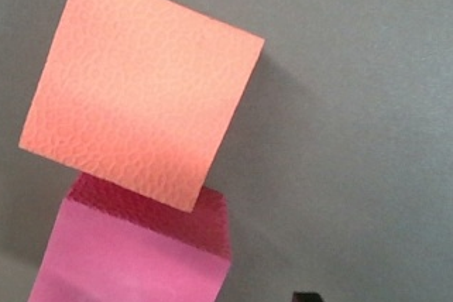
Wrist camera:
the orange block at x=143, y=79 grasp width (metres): 0.059
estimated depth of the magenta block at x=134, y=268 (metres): 0.183
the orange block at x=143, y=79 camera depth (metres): 0.167
